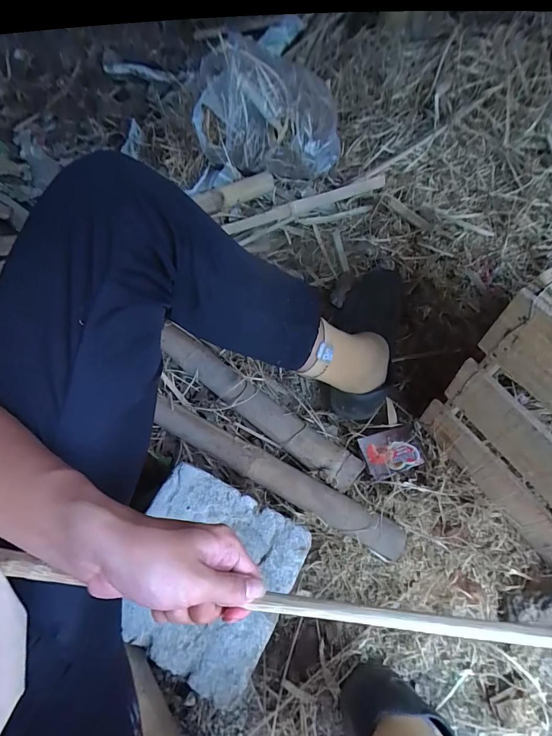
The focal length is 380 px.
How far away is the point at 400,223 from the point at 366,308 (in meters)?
0.237

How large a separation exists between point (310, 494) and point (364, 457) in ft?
0.334

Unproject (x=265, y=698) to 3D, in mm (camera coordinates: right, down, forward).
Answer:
(-13, 401, 460)

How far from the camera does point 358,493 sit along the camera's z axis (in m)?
0.549

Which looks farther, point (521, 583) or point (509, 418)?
point (521, 583)

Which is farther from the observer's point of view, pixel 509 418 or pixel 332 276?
pixel 332 276

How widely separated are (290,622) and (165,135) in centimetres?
97.8

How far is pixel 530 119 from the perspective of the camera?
84.2 centimetres

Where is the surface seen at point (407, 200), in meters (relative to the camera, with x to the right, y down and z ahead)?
(0.281, -0.357, 0.811)

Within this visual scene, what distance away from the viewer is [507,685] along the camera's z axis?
44.0cm

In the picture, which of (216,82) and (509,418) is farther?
(216,82)

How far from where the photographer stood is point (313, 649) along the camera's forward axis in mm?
485

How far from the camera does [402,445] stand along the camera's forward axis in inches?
22.50

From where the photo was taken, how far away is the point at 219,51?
650mm

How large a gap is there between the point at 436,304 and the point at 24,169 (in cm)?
91.7

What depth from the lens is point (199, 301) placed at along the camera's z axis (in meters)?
0.411

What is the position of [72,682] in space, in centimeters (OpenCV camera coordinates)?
(-15.5, 24.0, 28.9)

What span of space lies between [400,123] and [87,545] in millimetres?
1029

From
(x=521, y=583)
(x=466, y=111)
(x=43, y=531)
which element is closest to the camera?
(x=43, y=531)

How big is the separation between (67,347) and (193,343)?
0.331 m

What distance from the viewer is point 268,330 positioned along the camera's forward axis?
457 mm

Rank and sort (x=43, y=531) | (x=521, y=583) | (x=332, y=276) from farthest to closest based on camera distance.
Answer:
(x=332, y=276)
(x=521, y=583)
(x=43, y=531)

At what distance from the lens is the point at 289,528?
0.456 m
